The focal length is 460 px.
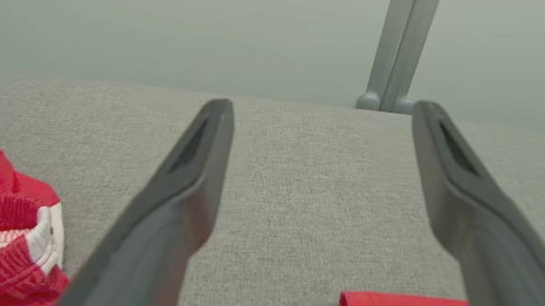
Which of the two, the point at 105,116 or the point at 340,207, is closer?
the point at 340,207

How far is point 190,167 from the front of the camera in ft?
0.28

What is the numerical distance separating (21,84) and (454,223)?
0.42 meters

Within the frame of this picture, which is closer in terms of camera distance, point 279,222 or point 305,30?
point 279,222

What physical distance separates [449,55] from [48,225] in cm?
65.6

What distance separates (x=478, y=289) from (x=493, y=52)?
2.428 feet

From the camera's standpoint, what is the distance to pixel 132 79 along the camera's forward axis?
0.73 m

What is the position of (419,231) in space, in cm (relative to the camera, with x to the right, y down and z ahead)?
(9.8, 5.2, 30.4)

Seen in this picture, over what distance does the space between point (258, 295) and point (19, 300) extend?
0.367 ft

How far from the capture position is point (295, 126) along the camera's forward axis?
1.304 feet

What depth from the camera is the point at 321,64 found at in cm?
72.2

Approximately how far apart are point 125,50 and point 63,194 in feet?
1.51

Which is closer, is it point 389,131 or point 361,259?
point 361,259

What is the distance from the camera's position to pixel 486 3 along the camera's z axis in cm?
65.9

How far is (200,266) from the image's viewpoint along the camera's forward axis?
0.860 ft

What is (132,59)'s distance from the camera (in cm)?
71.6

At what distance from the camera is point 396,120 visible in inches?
17.64

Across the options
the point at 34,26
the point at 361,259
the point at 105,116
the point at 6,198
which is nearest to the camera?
the point at 6,198

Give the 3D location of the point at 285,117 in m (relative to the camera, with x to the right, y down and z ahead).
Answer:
(0.013, -0.033, 0.413)

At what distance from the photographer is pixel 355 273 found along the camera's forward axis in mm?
271

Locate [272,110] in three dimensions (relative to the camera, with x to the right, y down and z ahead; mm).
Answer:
(1, -39, 420)

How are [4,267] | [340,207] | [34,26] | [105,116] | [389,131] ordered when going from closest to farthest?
[4,267], [340,207], [105,116], [389,131], [34,26]

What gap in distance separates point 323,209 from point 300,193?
2.0cm
